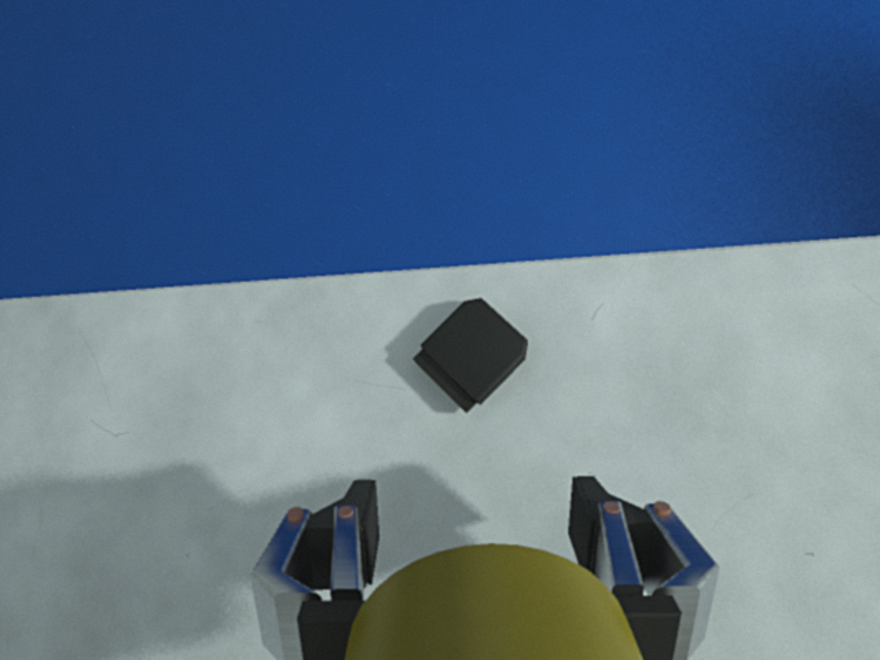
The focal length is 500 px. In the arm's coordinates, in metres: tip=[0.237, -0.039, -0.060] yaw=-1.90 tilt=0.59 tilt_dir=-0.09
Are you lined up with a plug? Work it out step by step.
Plug: at (472, 352)
Where the gripper would land: (481, 498)
Gap right in the picture ≈ -0.001 m
Gap up in the picture ≈ 0.059 m
Picture right, in the arm's axes = (cos(yaw), sin(yaw)) = (cos(-1.90), sin(-1.90)) = (-0.323, -0.946)
Picture up, in the arm's axes = (-sin(yaw), cos(yaw)) = (0.946, -0.323)
Move = gap right × picture right + gap up × picture up = -0.001 × (-0.323, -0.946) + 0.059 × (0.946, -0.323) = (0.056, -0.018) m
Goal = tip + move = (0.237, -0.039) + (0.056, -0.018) = (0.293, -0.057) m
Length of the move = √(0.056² + (-0.018)²) = 0.059 m
Lined up (within 0.02 m)? 0.059 ≥ 0.02, so no
